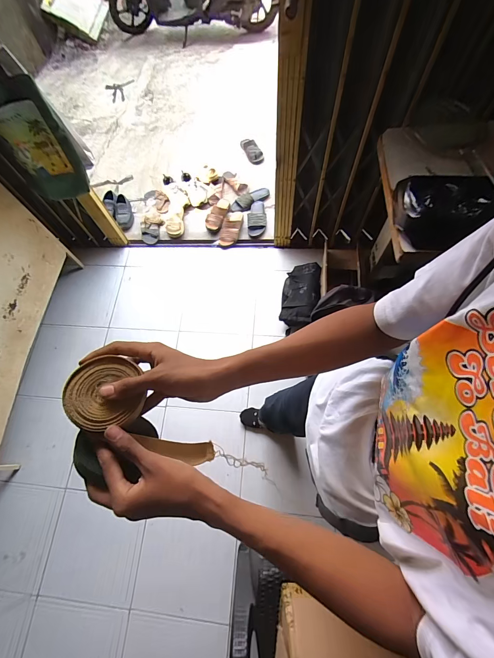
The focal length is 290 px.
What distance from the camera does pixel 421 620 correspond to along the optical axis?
9.65 inches

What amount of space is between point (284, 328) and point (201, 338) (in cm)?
44.4

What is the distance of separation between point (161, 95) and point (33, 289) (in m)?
1.849

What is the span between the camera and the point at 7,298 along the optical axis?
122.1 centimetres

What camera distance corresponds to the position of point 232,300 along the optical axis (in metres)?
1.599

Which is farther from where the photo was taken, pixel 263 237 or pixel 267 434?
pixel 263 237

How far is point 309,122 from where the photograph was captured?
1103mm

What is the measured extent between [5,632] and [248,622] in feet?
3.393

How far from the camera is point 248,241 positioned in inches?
67.33

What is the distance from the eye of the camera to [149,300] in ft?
5.191

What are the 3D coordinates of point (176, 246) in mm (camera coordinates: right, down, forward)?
(-408, -471, 1690)

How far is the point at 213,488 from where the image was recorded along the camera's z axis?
28.3cm

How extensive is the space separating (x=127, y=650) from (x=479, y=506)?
1.606 metres

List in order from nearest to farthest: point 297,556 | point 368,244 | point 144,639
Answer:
point 297,556, point 144,639, point 368,244

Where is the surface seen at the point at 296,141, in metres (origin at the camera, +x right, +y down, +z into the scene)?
(0.189, -0.719, 1.152)

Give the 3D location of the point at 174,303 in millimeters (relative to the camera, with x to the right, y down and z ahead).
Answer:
(-390, -137, 1566)

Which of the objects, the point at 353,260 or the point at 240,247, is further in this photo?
the point at 240,247

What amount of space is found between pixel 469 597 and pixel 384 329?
0.834ft

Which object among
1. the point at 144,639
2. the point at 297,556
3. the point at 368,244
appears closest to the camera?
the point at 297,556

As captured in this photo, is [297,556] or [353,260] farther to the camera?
[353,260]

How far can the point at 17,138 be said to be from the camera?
39.91 inches

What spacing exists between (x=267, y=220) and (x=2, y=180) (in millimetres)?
1275

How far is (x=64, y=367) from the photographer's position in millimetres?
1470
